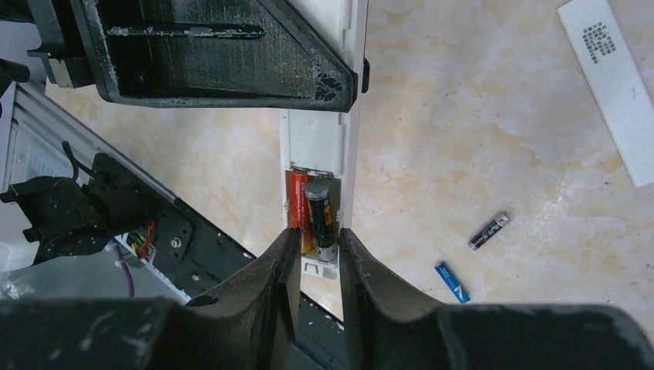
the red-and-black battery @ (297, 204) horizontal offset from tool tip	left: 0.01 m
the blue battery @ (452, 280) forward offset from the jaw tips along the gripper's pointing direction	0.06 m
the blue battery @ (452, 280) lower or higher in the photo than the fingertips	lower
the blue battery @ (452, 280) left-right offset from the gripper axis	right: 0.12 m
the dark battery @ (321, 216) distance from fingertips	0.01 m
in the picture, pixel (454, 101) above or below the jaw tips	above
